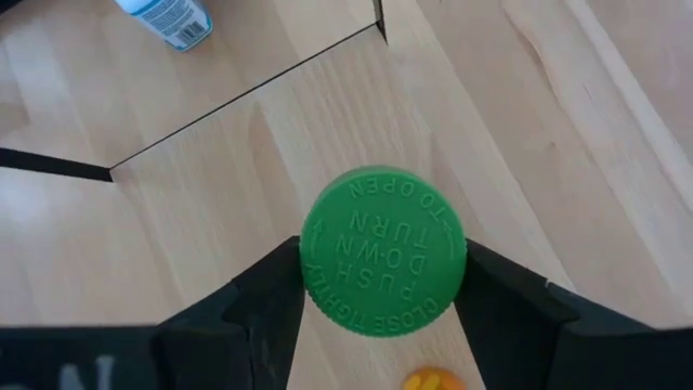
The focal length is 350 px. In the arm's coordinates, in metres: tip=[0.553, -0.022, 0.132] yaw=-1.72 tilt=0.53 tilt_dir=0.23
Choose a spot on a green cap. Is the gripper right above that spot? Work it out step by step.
Green cap: at (383, 245)
Where the gripper would land: (381, 254)
Offset right in the image: about 0.003 m
Offset up in the image: about 0.003 m
Image right, in the arm's axes = (cos(yaw), sin(yaw)) = (cos(-1.72), sin(-1.72)) = (-0.149, -0.989)
Image up, in the arm's axes = (-sin(yaw), cos(yaw)) = (0.989, -0.149)
Move = offset right * image right + offset up * image up = 0.003 * (-0.149, -0.989) + 0.003 * (0.989, -0.149) = (0.003, -0.003) m
Target = tip + move = (0.553, -0.022) + (0.003, -0.003) = (0.556, -0.025) m
Distance to move = sqrt(0.003^2 + (-0.003)^2) = 0.004 m
Lined up (within 0.02 m)? 0.004 < 0.02, so yes
